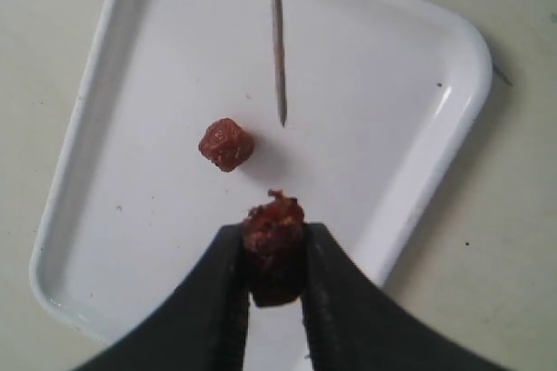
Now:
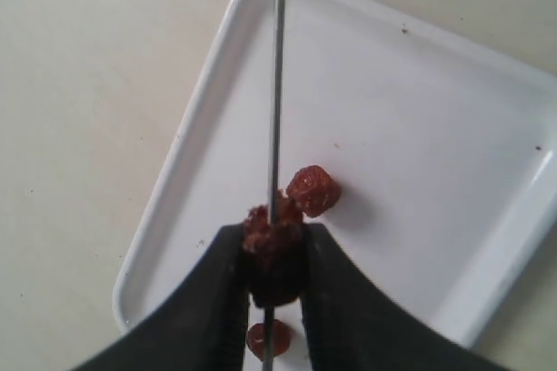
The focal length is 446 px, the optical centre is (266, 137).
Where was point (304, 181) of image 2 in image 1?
[215, 135]
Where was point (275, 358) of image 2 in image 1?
hidden
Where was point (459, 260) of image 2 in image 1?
[371, 200]
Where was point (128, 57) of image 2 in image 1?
[16, 13]
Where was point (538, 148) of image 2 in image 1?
[439, 85]
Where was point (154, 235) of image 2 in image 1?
[66, 205]
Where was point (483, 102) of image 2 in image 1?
[387, 42]
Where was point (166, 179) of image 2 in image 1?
[73, 145]
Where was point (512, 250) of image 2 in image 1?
[418, 186]
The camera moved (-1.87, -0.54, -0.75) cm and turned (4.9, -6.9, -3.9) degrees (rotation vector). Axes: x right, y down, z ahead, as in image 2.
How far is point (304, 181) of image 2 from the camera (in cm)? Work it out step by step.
In image 1: (215, 135)
Lens distortion: small
Without the rotation = (215, 135) rotated by (-4.9, 6.9, 3.9) degrees = (268, 171)
Disparity in x = 268 - 304 = -36 px
Pixels from centre = 268 - 266 = 2 px
Depth = (focal length * move right - pixels from centre * move ahead) / disparity = (446 * (-1.87) - 2 * (-0.75)) / (-36) = (-834.02 - (-1.5)) / (-36) = -832.52 / (-36) = 23.1 cm
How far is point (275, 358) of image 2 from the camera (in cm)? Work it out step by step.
In image 1: hidden, so can't triangulate
Depth by eye ~ 27.0 cm
